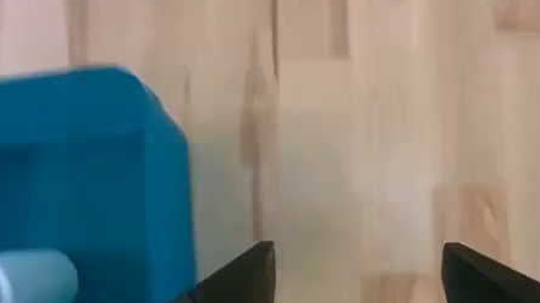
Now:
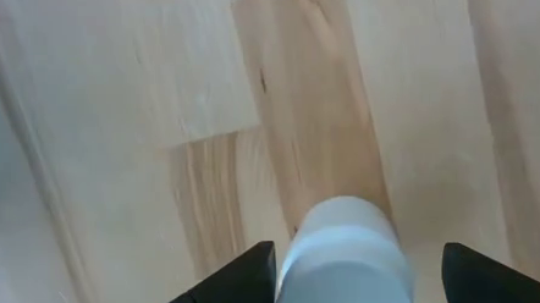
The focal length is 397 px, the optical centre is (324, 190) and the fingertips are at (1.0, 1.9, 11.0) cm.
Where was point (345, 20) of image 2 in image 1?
[505, 217]
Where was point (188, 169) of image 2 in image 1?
[374, 300]
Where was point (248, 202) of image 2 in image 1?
out of view
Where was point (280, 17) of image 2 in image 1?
[462, 205]
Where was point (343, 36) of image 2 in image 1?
[502, 227]
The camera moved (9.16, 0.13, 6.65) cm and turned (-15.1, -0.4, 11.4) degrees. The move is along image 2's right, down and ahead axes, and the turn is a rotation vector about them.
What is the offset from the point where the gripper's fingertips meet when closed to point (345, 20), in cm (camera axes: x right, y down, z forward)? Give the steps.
Same point in image 1: (505, 217)
Lens distortion: small
With the camera's turn undone = (505, 217) rotated by (15.1, 0.4, -11.4) degrees = (505, 74)
Parallax in x = 505 - 345 = 160 px
Pixels from centre = 505 - 324 = 181 px
Depth = (focal length × move right - pixels from centre × move ahead) / parallax = (397 × 9.16 - 181 × 6.65) / 160 = (3636.52 - 1203.65) / 160 = 2432.87 / 160 = 15.2 cm
Right of the camera = (x - centre x) × depth / focal length = (345 - 324) × 15.2 / 397 = 0.8 cm
Down from the camera = (y - centre y) × depth / focal length = (20 - 190) × 15.2 / 397 = -6.5 cm
Offset = (right, down, depth) - fingertips = (0.8, -6.5, 15.2) - (1.0, 1.9, 11.0) = (-0.2, -8.4, 4.2) cm
If I closed now, would that point be between the fingertips? no
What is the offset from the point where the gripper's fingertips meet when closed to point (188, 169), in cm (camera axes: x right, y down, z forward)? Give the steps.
Same point in image 1: (374, 300)
Lens distortion: small
With the camera's turn undone = (374, 300) rotated by (15.1, 0.4, -11.4) degrees = (385, 182)
Parallax in x = 385 - 188 = 197 px
Pixels from centre = 385 - 324 = 61 px
Depth = (focal length × move right - pixels from centre × move ahead) / parallax = (397 × 9.16 - 61 × 6.65) / 197 = (3636.52 - 405.65) / 197 = 3230.87 / 197 = 16.4 cm
Right of the camera = (x - centre x) × depth / focal length = (188 - 324) × 16.4 / 397 = -5.6 cm
Down from the camera = (y - centre y) × depth / focal length = (169 - 190) × 16.4 / 397 = -0.9 cm
Offset = (right, down, depth) - fingertips = (-5.6, -0.9, 16.4) - (1.0, 1.9, 11.0) = (-6.6, -2.8, 5.4) cm
If I closed now, would that point be between the fingertips? no
